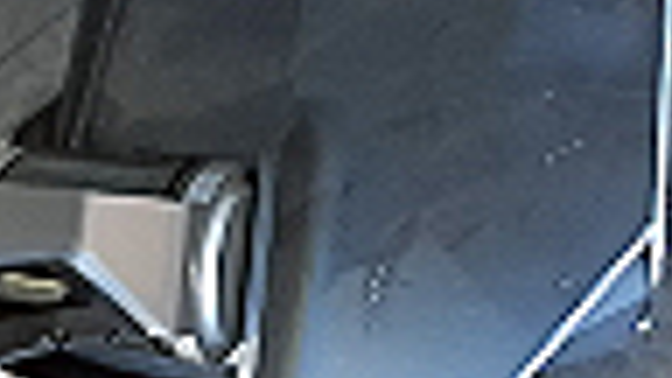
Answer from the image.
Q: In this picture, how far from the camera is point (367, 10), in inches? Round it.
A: approximately 17 in
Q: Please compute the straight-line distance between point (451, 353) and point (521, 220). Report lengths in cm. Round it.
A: approximately 9 cm
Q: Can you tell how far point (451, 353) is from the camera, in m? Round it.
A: approximately 0.38 m
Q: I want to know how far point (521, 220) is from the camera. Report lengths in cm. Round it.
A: approximately 39 cm
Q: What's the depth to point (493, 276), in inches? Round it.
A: approximately 15 in
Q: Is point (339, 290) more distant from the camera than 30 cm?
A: yes
